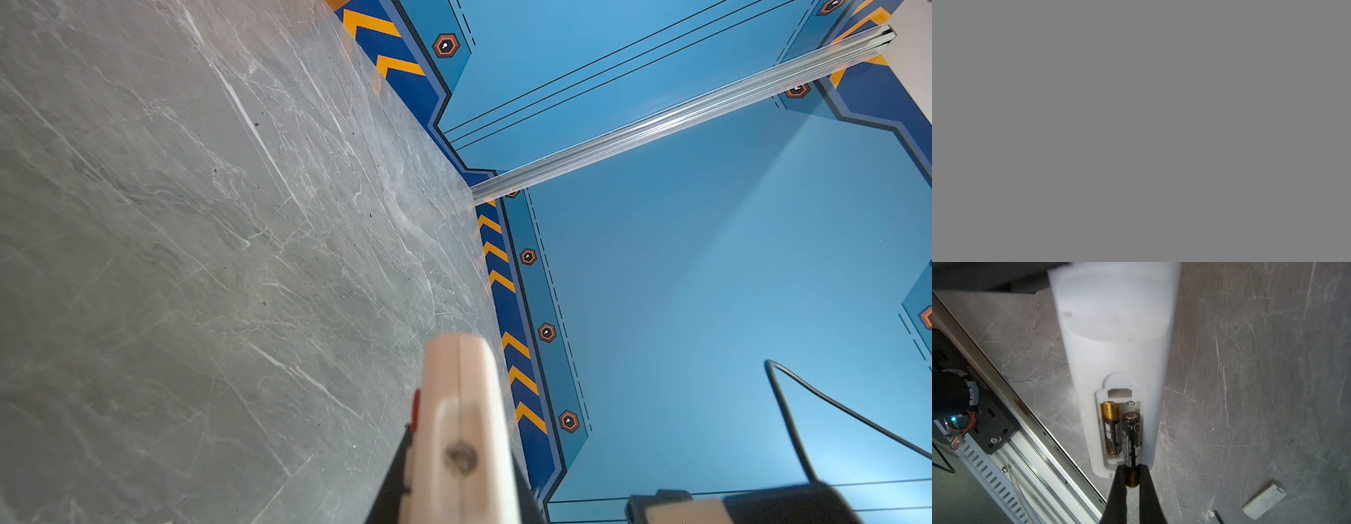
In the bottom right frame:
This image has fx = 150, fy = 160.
1. Which one is closer up, the seated battery at (1112, 429) or the point at (1220, 437)?
seated battery at (1112, 429)
2. Which one is closer up, the remote control at (1113, 330) or the battery cover at (1264, 501)?
remote control
3. Which one is closer up, the point at (963, 450) or the point at (1310, 463)?
point at (1310, 463)
4. What depth does the camera see the point at (1208, 506) at (millimetres)? No need to be exact. Just the number.
229
5. The point at (1013, 315): more than 500 millimetres from the lens or not? (yes/no)
no
